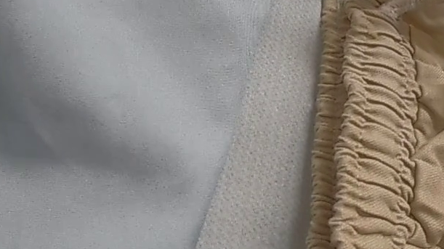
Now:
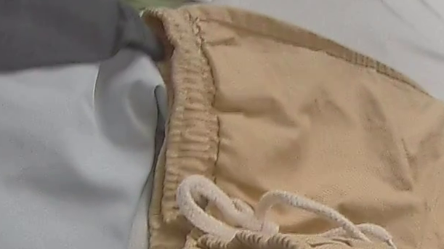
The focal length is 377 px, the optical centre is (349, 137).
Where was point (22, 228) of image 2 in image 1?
out of view
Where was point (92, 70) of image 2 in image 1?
out of view
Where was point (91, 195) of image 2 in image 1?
out of view
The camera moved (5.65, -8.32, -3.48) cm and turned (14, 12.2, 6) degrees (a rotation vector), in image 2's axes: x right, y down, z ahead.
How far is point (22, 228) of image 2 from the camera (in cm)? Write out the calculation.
Same point in image 1: out of view, so can't triangulate
Depth ≈ 12.0 cm
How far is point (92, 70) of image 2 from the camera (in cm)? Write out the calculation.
Same point in image 1: out of view, so can't triangulate
Depth ≈ 16.6 cm
